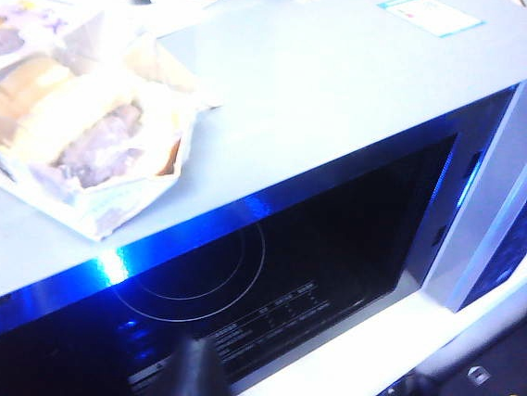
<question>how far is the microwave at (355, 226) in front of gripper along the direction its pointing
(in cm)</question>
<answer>25.8</answer>
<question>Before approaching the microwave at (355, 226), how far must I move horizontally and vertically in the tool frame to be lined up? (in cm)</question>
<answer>11.6 right, 15.5 down</answer>
